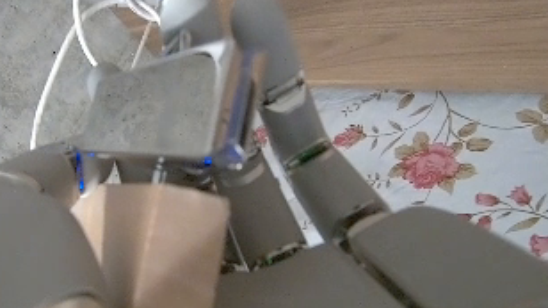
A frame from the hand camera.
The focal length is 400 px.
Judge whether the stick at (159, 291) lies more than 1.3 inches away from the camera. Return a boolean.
True
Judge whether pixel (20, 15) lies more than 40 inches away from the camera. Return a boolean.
False
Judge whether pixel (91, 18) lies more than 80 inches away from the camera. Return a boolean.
False
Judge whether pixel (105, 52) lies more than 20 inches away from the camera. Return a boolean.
True
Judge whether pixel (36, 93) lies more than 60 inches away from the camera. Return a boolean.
False
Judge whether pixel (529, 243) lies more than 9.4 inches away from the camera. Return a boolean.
True
